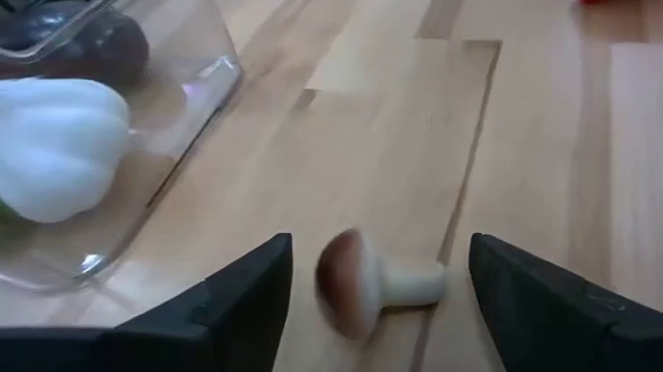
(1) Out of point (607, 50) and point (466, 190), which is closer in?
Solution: point (466, 190)
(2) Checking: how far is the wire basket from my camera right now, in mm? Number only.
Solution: not visible
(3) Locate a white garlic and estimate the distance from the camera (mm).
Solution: (44, 145), 148 mm
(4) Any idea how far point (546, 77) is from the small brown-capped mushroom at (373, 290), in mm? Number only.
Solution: 121
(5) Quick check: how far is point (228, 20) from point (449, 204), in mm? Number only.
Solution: 208
